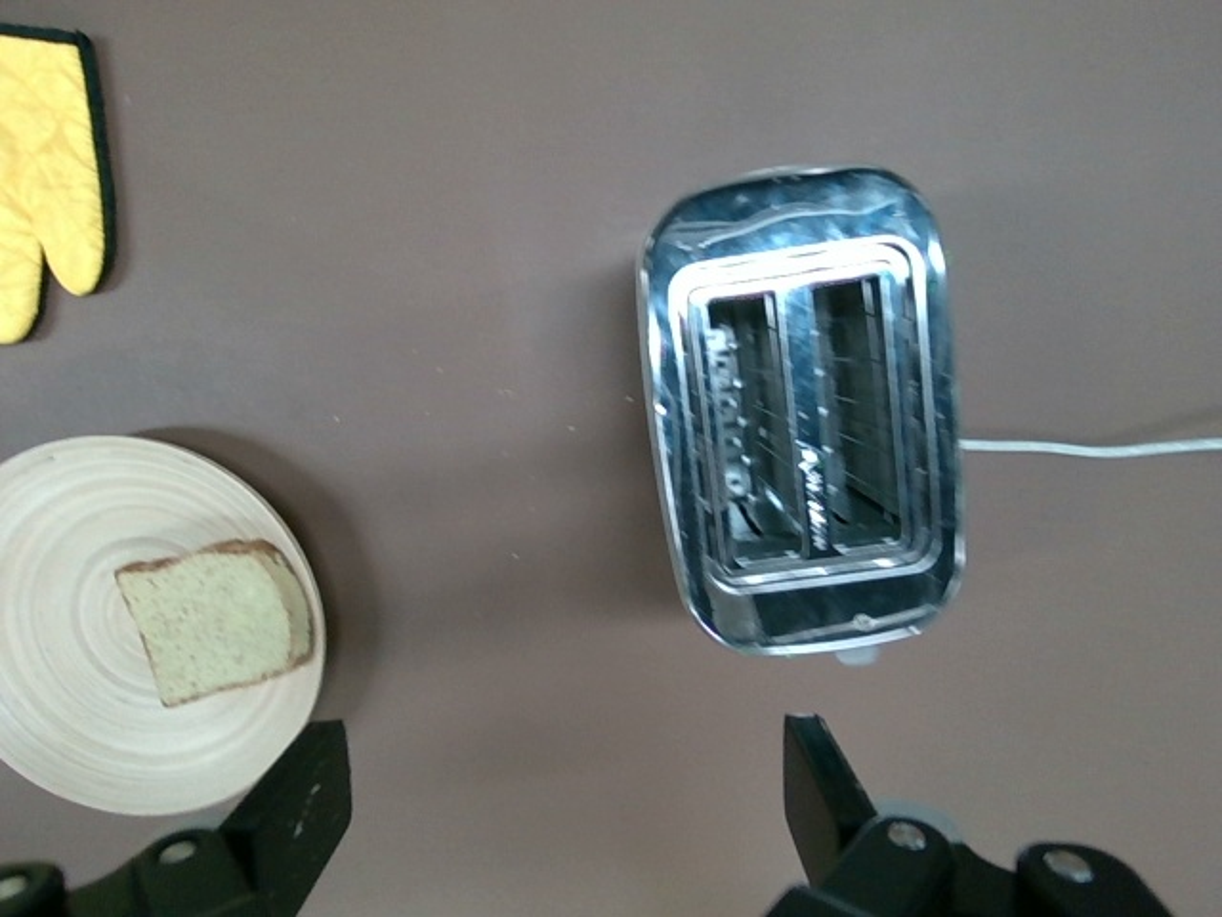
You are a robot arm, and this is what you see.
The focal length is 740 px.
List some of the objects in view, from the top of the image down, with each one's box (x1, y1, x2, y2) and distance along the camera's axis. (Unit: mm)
- yellow oven mitt: [0, 25, 115, 344], 530 mm
- silver toaster: [640, 168, 964, 653], 372 mm
- white plate: [0, 437, 325, 816], 593 mm
- bread slice: [115, 541, 313, 707], 556 mm

